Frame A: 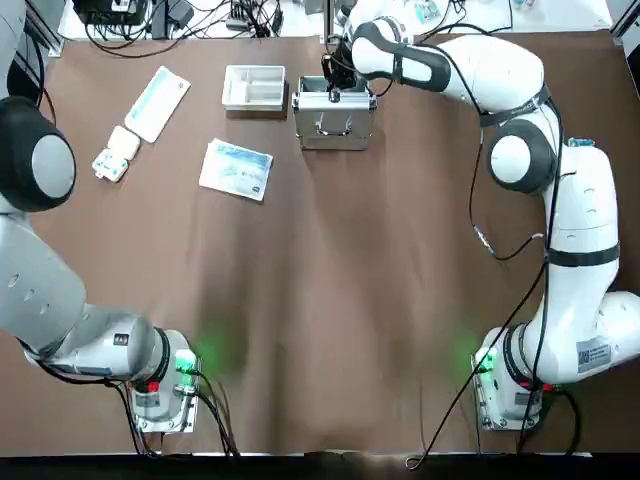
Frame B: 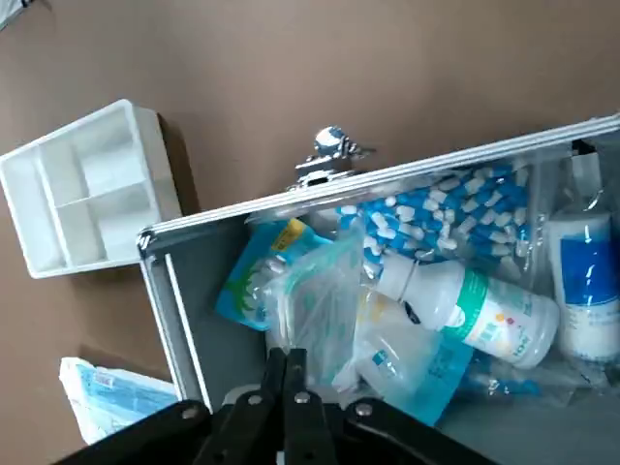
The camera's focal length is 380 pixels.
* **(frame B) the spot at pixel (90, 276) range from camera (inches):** 17.8
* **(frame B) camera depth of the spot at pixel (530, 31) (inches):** 8.6
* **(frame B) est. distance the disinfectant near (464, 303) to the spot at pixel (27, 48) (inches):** 20.4
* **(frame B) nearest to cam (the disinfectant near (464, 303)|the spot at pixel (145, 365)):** disinfectant near (464, 303)
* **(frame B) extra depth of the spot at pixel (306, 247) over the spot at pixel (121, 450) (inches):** 7.5
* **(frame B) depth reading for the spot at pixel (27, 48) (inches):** 16.5
